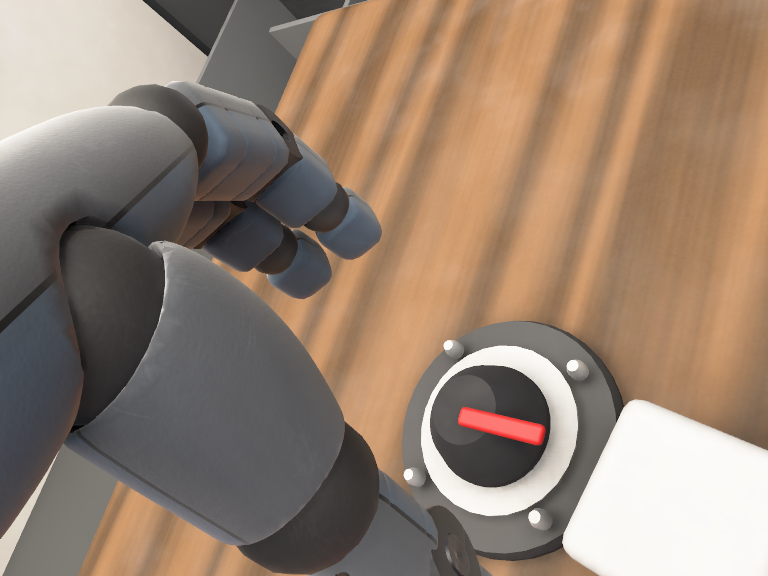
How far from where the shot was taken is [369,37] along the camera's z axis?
49.8 cm

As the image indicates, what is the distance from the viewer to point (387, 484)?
0.100 meters

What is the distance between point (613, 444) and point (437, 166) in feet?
0.732

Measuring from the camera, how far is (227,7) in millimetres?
1813

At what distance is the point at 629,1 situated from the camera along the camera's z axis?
36.2 centimetres

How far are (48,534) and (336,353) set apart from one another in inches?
59.40

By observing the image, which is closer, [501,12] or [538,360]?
[538,360]

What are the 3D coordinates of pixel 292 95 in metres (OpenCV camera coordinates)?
(-0.075, -0.158, 0.528)

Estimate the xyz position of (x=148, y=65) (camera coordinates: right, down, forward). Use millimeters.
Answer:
(-577, -545, 1573)

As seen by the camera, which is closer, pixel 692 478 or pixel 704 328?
pixel 692 478

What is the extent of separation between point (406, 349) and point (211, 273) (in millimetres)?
280

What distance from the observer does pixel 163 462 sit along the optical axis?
7.2 centimetres

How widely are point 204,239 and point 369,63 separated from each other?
0.362 meters

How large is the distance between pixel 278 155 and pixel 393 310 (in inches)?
9.22

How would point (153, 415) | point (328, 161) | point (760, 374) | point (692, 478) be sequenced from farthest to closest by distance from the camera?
point (328, 161)
point (760, 374)
point (692, 478)
point (153, 415)

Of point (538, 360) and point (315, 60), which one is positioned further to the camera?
point (315, 60)

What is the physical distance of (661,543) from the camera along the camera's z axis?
200 millimetres

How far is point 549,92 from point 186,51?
149.9 cm

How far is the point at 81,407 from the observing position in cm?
6.9

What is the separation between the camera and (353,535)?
0.088 meters

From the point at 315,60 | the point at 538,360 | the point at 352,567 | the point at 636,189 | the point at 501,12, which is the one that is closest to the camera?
the point at 352,567

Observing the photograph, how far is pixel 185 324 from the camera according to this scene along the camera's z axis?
7.1 centimetres

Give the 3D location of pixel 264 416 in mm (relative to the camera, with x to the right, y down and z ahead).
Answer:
(-14, 15, 76)
